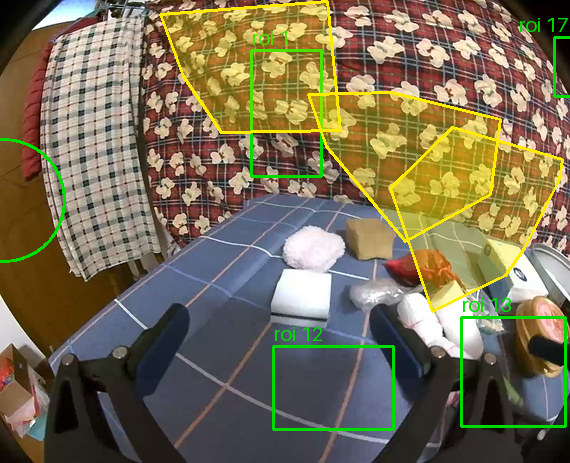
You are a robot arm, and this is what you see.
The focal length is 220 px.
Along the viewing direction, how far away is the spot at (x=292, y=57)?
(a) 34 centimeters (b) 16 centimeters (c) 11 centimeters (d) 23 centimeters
a
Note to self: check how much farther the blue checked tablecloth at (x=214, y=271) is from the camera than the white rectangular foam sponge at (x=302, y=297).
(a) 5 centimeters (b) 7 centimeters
b
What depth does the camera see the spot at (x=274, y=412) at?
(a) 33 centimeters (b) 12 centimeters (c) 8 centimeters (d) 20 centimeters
b
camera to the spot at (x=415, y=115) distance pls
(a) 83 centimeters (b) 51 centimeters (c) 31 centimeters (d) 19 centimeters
c
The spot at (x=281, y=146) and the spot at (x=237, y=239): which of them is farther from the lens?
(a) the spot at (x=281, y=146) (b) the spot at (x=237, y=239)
a
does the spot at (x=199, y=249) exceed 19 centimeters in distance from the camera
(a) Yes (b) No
a
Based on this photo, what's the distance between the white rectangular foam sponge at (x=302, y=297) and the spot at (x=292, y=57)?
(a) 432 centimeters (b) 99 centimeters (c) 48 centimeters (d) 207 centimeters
c
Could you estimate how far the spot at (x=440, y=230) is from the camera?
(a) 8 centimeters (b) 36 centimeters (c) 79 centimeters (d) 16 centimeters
b
